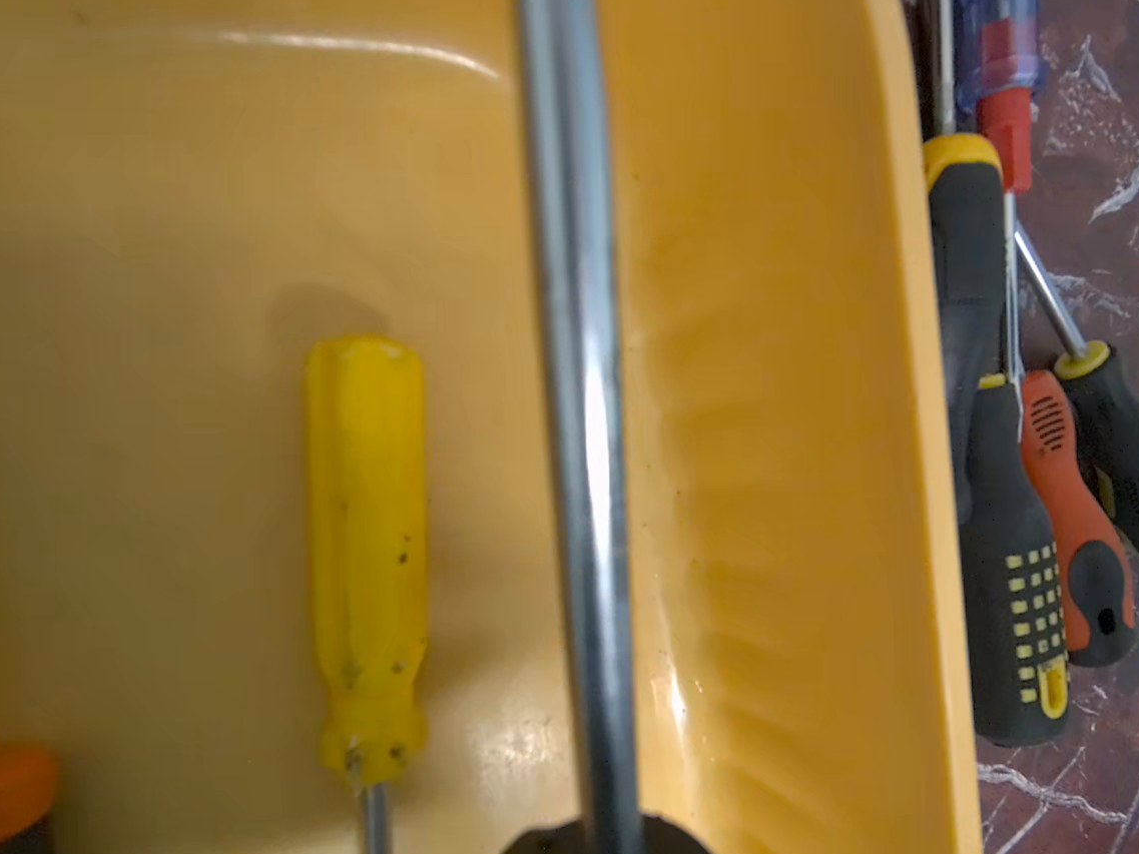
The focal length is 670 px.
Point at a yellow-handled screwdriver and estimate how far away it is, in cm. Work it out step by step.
Position in the image: (362, 372)
Edges: (325, 725), (424, 723)
Size in pixels = √((424 − 325)² + (725 − 723)²) = 99 px
Actual size ≈ 1.6 cm
Distance = focal length × actual size ÷ size in pixels = 670 × 1.6 ÷ 99 = 10.8 cm
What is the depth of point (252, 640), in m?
0.114
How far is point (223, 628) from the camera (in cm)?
11.2
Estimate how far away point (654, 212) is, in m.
0.126
